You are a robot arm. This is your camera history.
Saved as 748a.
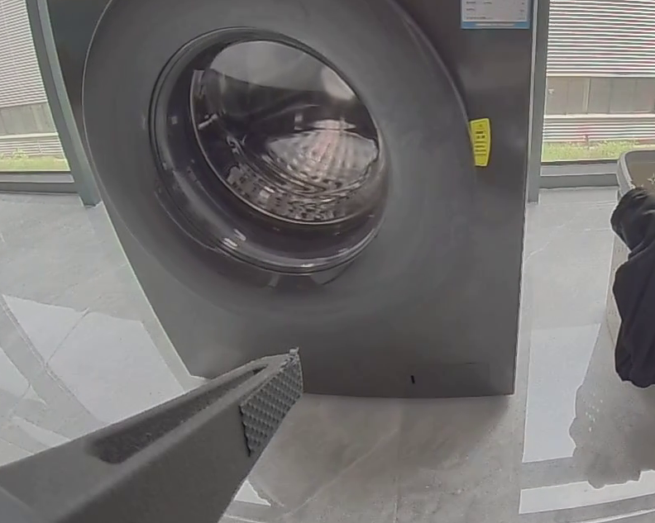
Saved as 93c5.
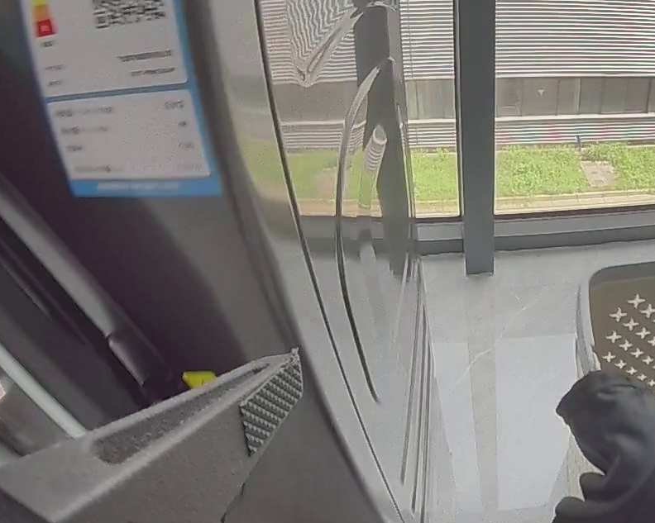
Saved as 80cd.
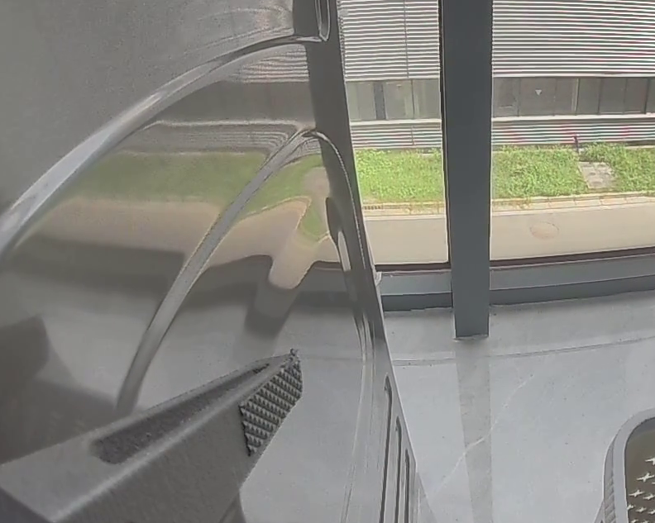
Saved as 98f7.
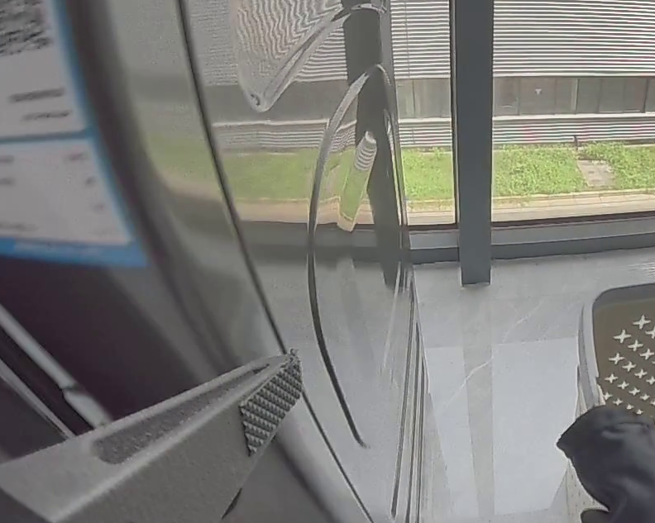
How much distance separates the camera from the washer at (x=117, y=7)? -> 84 mm.
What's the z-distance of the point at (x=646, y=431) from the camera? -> 258 mm.
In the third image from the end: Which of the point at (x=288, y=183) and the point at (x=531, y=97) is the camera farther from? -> The point at (x=531, y=97).
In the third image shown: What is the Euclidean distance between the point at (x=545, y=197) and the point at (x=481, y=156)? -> 287 mm.
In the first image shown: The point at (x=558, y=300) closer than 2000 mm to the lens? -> Yes.
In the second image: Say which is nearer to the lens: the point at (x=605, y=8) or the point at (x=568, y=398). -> The point at (x=568, y=398).
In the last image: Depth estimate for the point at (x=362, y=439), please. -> 297 mm.
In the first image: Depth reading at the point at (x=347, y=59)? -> 375 mm.
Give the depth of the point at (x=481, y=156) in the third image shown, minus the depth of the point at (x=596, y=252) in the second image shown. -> -322 mm.
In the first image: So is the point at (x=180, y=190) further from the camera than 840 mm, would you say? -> No.
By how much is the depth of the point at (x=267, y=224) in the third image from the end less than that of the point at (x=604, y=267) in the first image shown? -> 704 mm.
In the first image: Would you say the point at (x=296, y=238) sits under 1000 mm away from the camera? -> Yes.
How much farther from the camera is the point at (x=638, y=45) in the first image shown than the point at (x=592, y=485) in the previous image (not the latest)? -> 346 mm.
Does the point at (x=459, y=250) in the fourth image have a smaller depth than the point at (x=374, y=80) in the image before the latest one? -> No.
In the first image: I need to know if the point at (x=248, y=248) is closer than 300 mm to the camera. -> No.
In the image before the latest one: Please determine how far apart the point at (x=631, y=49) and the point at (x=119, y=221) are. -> 786 mm.
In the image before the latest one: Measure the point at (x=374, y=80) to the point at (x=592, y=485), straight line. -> 726 mm.
